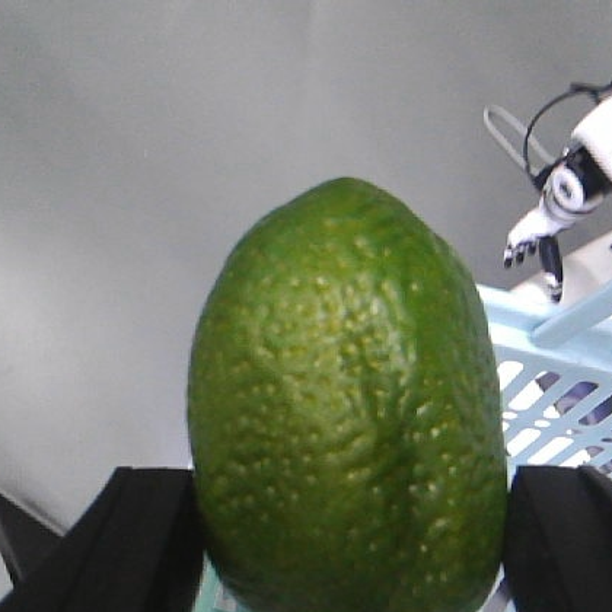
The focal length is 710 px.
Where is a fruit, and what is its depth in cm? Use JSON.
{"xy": [346, 436], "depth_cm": 10.2}
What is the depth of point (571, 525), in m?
0.099
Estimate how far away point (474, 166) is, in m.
1.607
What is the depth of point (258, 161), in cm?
145.5
